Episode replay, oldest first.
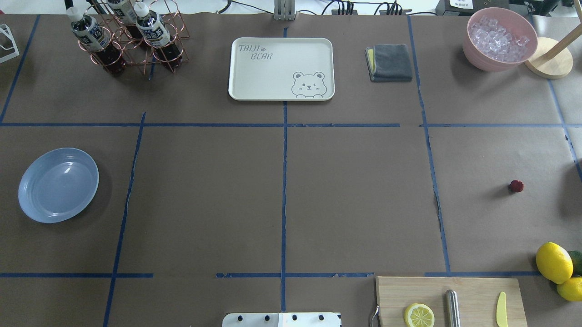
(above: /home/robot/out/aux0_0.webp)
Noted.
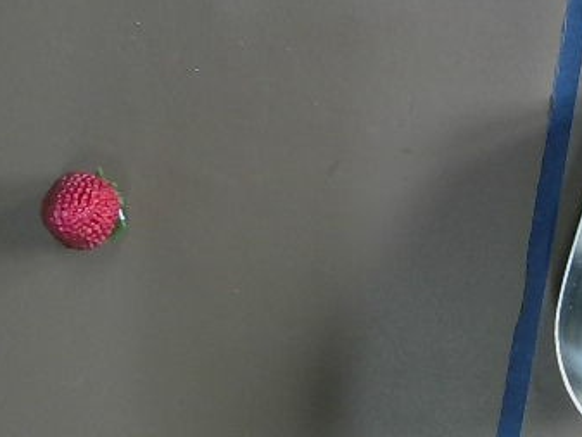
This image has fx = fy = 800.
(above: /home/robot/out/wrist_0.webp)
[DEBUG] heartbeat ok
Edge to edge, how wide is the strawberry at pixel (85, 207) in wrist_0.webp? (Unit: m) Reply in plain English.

My estimate is 0.033 m.

